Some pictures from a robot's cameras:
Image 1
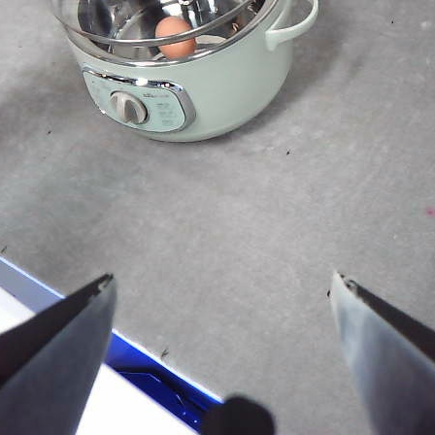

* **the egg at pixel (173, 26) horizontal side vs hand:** left
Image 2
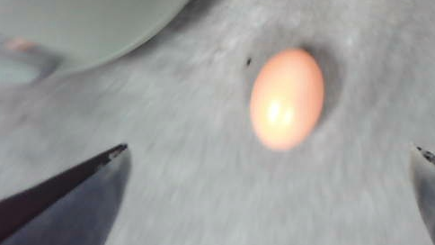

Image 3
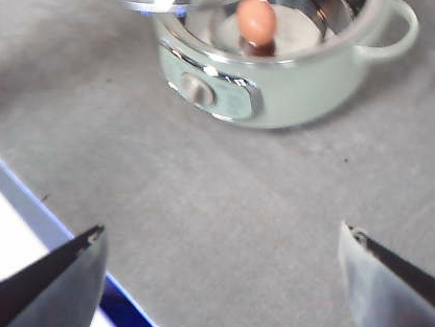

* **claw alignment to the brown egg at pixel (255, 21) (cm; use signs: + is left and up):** [-2.4, +1.5]
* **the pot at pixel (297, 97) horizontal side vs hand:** right
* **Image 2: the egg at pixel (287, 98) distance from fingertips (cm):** 10.8
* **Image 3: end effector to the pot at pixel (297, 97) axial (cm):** 33.4
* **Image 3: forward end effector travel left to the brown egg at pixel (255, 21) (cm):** 40.2
